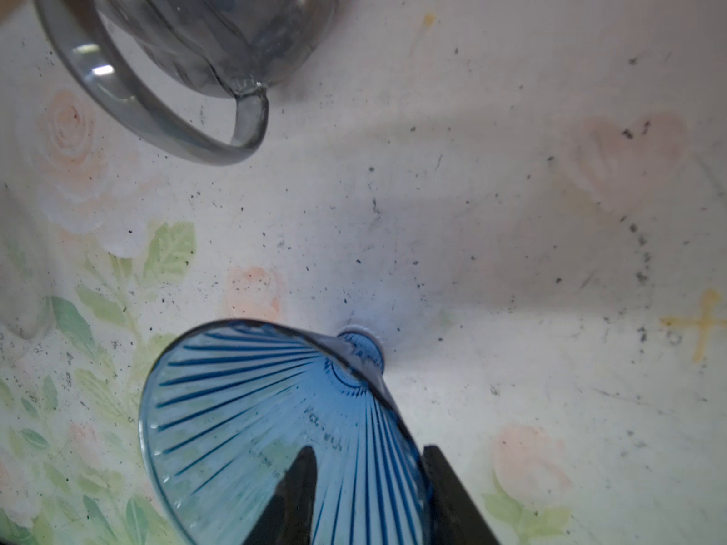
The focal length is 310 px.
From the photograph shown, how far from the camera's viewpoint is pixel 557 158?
4.60 inches

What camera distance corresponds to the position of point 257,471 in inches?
4.65

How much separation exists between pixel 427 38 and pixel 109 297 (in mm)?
237

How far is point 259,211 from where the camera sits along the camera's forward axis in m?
0.16

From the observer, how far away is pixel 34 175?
0.21m

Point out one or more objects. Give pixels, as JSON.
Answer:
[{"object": "dripper", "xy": [271, 414]}]

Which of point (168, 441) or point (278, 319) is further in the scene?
point (278, 319)

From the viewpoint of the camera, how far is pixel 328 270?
15.5 cm

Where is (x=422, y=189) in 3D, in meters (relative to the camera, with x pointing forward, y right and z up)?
(0.134, 0.026, 0.033)

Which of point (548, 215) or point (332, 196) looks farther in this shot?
point (332, 196)

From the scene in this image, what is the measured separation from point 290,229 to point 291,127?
0.04m

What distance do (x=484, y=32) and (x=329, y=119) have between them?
67 millimetres

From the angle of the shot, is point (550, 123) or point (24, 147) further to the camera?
point (24, 147)

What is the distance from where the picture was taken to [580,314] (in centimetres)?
12.4

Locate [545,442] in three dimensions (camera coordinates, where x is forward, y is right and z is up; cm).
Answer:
(13.8, 8.6, -7.5)

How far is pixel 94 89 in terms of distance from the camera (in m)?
0.07

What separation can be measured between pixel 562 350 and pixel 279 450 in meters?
0.13

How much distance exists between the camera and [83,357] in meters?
0.23
